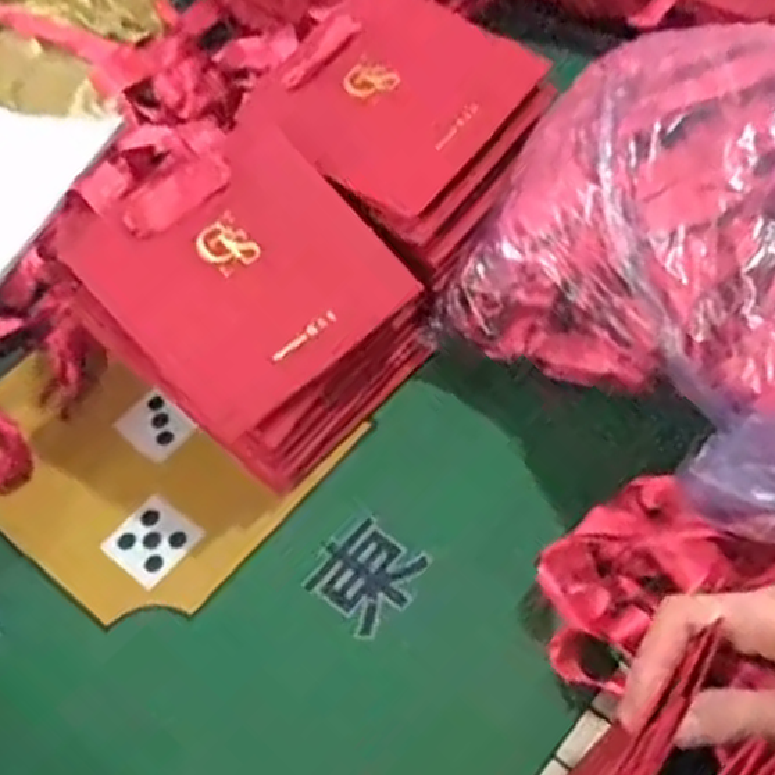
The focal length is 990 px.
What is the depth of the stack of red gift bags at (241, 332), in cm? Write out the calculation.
Edges: (64, 212), (318, 463)
Actual size ≈ 20.8 cm
Apparent size = sqrt((318 - 64)^2 + (463 - 212)^2) = 357 px
Depth = focal length * actual size / apparent size = 990 * 20.8 / 357 = 57.7 cm
